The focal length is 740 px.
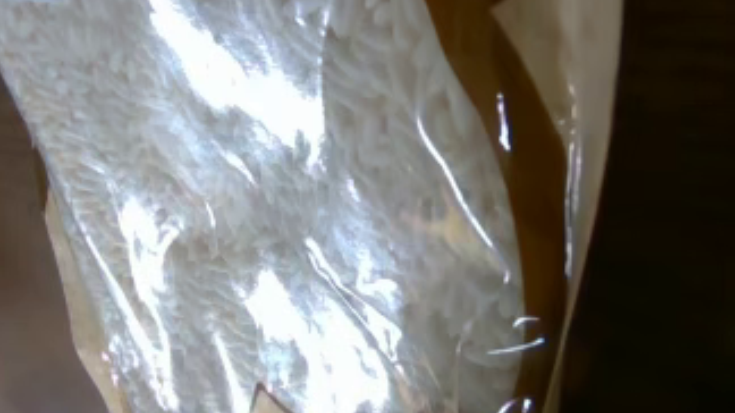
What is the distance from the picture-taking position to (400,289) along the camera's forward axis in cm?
8.4

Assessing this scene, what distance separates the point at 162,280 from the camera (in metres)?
0.12

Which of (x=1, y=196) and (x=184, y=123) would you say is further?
(x=1, y=196)

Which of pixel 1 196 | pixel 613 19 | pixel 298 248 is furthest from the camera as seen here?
pixel 1 196

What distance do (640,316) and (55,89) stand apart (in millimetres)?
98

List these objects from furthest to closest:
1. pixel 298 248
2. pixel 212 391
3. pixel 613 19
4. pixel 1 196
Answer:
1. pixel 1 196
2. pixel 212 391
3. pixel 298 248
4. pixel 613 19

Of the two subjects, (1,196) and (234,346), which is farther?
(1,196)

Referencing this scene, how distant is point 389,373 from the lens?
9.0 centimetres

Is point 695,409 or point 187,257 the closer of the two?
point 695,409

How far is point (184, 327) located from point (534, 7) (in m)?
0.08

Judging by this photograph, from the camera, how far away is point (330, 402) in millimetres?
102

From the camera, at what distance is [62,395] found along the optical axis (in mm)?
325

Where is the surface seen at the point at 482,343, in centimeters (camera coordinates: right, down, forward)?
(1.3, 1.5, 7.9)

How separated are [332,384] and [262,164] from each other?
0.03 m

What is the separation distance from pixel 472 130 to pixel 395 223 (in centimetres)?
1.5

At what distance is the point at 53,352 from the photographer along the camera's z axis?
297 millimetres

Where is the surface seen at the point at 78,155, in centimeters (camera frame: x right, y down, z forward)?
(-4.9, -0.8, 12.5)

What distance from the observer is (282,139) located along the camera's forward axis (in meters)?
0.09

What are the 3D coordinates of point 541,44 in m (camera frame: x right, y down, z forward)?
(0.015, -0.014, 0.065)

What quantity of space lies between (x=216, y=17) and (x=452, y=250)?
3.9 centimetres

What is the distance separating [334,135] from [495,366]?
3.1cm

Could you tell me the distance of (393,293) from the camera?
0.279 feet

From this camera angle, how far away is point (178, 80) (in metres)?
0.10
